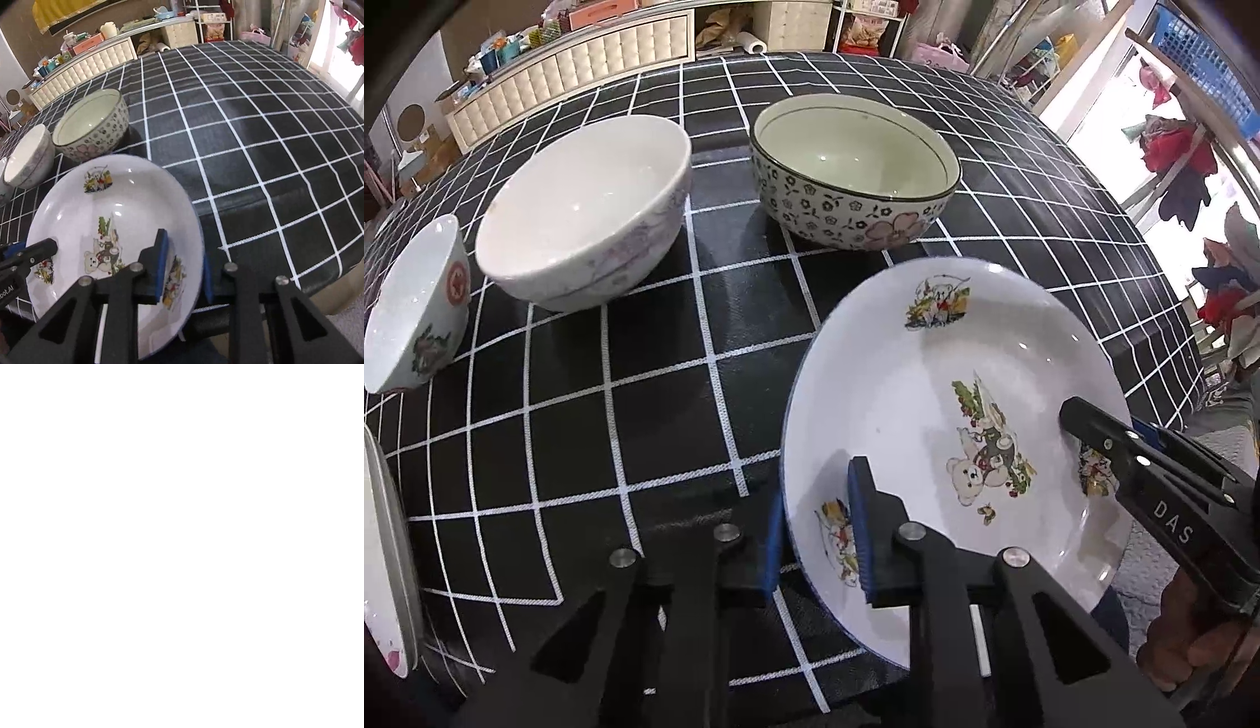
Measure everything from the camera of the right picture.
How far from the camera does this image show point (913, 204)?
0.384ft

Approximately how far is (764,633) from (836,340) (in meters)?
0.115

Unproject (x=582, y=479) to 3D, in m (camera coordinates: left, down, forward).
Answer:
(0.097, 0.042, 0.114)

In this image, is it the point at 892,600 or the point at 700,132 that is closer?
the point at 892,600

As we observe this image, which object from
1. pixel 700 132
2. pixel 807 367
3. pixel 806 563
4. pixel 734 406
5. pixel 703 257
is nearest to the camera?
pixel 806 563

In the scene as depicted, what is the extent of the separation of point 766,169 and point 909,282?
7.3cm

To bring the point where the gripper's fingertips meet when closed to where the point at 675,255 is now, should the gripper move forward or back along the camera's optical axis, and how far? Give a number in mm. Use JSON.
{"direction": "forward", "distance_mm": 24}

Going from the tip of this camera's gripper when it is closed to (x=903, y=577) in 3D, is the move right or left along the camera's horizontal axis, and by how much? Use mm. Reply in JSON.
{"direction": "right", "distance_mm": 19}

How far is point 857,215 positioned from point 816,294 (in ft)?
0.151

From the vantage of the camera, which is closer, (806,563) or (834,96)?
(806,563)

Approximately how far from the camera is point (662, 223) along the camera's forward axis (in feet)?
0.364

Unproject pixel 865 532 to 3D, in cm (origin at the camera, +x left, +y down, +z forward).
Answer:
(-1.2, 3.9, 7.9)

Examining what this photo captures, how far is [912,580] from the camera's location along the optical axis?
0.064 m

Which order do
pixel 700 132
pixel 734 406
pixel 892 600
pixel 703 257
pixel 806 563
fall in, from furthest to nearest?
pixel 700 132 > pixel 703 257 > pixel 734 406 > pixel 806 563 > pixel 892 600

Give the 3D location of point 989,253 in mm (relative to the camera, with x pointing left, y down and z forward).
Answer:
(-108, -76, 187)

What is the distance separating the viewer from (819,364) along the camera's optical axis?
0.109 m

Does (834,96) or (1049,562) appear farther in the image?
(834,96)

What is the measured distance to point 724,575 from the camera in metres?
0.065

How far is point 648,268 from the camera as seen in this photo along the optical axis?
126 millimetres

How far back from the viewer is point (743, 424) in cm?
13.2

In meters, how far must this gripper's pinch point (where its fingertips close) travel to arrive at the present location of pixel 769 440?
0.021

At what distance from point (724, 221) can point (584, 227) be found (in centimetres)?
7.9

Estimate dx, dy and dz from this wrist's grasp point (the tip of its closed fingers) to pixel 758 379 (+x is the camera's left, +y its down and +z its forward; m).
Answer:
(0.023, -0.033, 0.009)

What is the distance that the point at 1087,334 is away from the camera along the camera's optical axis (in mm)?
132

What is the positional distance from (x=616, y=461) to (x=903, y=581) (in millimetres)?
115

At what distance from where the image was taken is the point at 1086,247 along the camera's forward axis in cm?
22.1

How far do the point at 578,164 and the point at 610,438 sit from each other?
14.1 cm
